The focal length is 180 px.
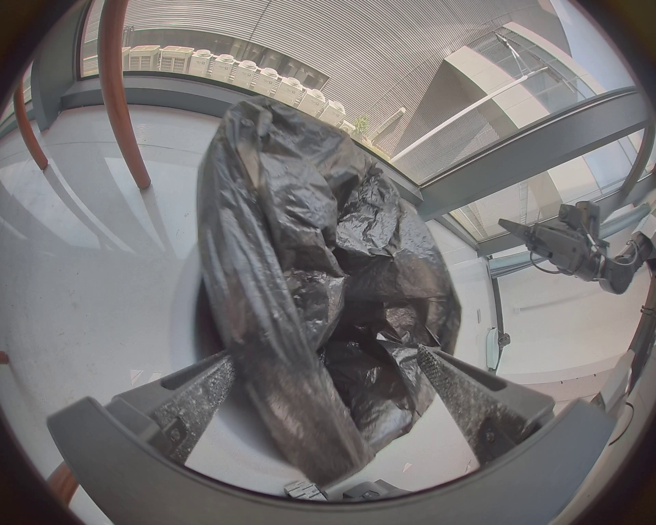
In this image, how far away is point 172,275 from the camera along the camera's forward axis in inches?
8.97

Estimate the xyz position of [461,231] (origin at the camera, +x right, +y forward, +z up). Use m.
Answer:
(1.029, 1.160, 0.242)

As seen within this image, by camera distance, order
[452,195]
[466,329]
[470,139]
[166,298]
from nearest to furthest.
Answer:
[166,298], [470,139], [452,195], [466,329]

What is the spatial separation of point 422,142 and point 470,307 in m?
1.157

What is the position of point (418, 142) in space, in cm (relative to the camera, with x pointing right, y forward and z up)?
(33.3, 53.5, 44.7)

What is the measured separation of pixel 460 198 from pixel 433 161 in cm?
19.7

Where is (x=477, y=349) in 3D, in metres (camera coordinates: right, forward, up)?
(1.159, 1.037, -0.675)

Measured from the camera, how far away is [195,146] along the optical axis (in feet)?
0.942

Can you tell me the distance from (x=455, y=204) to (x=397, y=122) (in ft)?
1.435

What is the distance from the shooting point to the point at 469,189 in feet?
1.922

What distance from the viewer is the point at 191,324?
0.227 meters

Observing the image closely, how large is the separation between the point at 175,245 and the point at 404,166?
31.99 inches

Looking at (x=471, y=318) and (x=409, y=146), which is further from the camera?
(x=471, y=318)

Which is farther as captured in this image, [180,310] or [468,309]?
[468,309]

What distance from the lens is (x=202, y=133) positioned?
299 mm

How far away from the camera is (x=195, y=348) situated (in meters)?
0.221

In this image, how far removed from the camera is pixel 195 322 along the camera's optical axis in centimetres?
23.2

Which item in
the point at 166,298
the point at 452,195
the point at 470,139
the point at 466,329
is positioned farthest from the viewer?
the point at 466,329

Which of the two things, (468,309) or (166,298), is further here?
(468,309)

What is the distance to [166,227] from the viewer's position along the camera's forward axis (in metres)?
0.234

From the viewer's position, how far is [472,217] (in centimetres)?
110.8

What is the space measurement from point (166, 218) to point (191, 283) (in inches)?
4.97

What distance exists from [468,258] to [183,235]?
5.910ft
